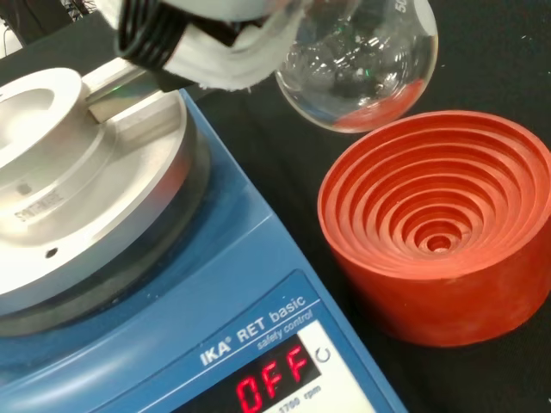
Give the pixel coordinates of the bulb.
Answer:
(361, 64)

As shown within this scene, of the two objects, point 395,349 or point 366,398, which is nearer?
point 366,398

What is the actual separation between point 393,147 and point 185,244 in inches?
4.27

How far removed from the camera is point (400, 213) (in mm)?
249

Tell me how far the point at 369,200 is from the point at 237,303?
3.40 inches

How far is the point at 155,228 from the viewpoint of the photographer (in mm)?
214

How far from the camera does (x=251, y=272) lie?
8.05 inches

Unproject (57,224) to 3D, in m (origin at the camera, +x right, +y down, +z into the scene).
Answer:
(-0.087, 0.007, 0.209)

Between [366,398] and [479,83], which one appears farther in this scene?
[479,83]

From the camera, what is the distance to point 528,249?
18.9 centimetres

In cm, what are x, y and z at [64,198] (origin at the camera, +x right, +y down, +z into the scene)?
(-8.7, -0.4, 21.6)

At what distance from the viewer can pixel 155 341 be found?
196 mm

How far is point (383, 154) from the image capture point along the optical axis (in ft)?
0.834

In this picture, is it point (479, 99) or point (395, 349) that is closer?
point (395, 349)

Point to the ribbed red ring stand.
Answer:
(443, 223)

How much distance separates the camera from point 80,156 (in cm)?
21.8

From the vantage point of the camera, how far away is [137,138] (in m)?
0.233

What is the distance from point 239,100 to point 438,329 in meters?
0.264

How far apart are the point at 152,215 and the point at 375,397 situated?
10.6cm
